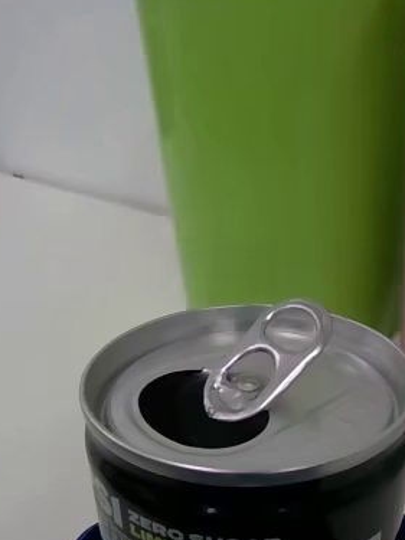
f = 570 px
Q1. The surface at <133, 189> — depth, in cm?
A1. 62.7 cm

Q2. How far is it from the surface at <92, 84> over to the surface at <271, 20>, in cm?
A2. 37.5 cm

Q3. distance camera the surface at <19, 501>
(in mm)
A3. 281 mm

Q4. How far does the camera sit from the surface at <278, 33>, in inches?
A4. 10.3 in

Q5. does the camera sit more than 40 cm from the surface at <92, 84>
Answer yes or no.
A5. Yes

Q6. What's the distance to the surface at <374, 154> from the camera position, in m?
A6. 0.290 m

